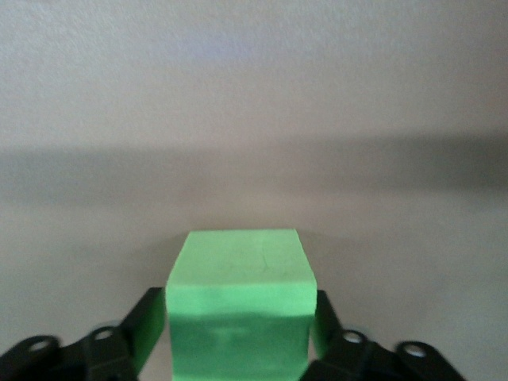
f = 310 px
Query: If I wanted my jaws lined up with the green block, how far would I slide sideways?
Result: 0.4 centimeters to the right
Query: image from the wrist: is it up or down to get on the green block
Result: Up
